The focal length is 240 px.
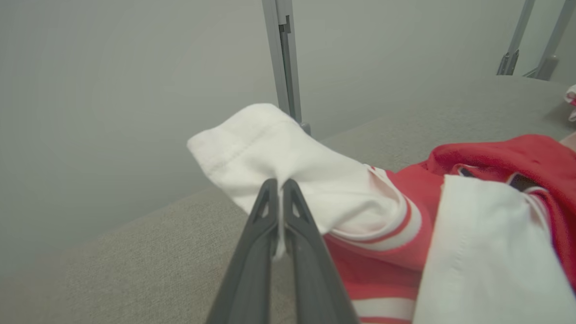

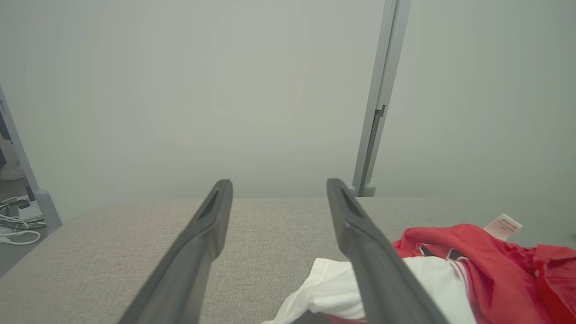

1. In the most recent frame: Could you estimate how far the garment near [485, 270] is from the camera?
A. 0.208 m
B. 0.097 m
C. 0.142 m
A
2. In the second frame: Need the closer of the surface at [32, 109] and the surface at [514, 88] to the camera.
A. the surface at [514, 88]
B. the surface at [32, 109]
B
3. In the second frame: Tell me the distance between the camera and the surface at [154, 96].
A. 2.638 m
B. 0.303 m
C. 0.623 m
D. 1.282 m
C
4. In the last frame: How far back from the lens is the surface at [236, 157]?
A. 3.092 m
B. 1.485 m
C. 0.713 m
C
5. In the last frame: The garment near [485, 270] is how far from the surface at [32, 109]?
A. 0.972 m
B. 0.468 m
A
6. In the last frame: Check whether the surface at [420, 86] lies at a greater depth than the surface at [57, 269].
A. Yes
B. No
A
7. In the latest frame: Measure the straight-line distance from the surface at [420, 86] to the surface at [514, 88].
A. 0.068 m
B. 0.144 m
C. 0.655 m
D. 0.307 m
D
